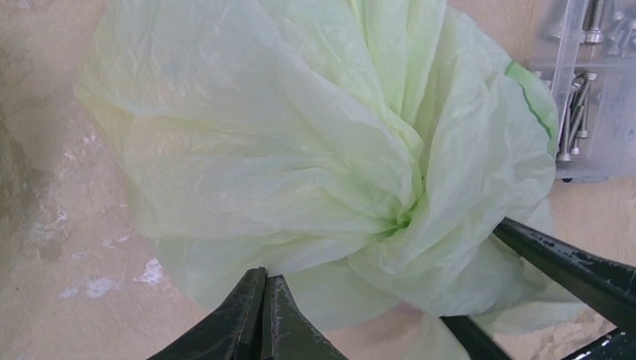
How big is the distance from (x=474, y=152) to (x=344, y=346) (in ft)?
0.73

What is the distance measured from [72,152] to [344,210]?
183 mm

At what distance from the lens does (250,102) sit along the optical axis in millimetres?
141

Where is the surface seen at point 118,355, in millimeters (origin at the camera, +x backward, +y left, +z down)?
(-284, 136, 119)

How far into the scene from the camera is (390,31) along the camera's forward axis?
139 mm

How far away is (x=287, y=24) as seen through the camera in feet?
0.45

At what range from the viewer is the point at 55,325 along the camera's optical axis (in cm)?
26.9

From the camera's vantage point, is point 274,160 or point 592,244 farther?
point 592,244

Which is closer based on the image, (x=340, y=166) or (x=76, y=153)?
(x=340, y=166)

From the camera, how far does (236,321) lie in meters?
0.09

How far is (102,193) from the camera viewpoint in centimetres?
25.5

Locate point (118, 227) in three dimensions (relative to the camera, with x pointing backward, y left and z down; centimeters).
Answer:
(-26.2, 12.3, 2.9)

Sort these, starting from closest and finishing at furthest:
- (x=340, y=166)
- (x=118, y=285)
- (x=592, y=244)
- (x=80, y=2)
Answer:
(x=340, y=166) < (x=80, y=2) < (x=118, y=285) < (x=592, y=244)

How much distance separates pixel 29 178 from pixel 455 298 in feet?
0.77

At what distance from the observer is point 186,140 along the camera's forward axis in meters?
0.15

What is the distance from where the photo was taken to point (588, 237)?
1.137 feet

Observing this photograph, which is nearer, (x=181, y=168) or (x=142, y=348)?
(x=181, y=168)

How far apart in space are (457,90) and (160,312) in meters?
0.23

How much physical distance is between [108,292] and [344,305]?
183 mm

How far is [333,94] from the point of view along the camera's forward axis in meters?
0.13

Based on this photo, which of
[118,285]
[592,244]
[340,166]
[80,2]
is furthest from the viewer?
[592,244]

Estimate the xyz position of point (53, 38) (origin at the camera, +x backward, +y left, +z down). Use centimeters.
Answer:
(-22.9, 14.1, -7.5)
